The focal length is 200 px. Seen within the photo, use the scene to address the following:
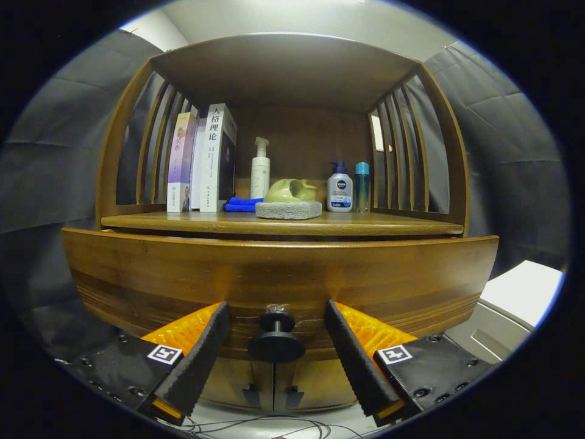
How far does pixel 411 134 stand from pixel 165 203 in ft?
1.869

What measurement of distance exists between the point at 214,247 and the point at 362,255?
11.6 cm

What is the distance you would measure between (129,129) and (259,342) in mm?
840

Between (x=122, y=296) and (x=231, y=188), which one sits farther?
(x=231, y=188)

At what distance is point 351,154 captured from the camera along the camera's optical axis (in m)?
0.551

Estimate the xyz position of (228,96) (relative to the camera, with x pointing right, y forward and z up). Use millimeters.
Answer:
(-171, 437, 402)

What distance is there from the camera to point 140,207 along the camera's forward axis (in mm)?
290

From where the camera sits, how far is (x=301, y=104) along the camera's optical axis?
0.513 meters

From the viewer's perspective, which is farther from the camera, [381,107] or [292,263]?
[381,107]

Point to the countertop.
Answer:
[277,224]

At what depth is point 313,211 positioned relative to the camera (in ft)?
0.878

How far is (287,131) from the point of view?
53.6cm

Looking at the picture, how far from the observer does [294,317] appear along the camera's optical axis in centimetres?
14.8

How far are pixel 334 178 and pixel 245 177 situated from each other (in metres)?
0.240

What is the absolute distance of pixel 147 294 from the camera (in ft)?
0.459

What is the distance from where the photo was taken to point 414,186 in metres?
0.356

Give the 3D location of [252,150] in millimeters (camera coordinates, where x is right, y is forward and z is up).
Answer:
(-111, 531, 225)

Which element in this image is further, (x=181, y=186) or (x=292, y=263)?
(x=181, y=186)
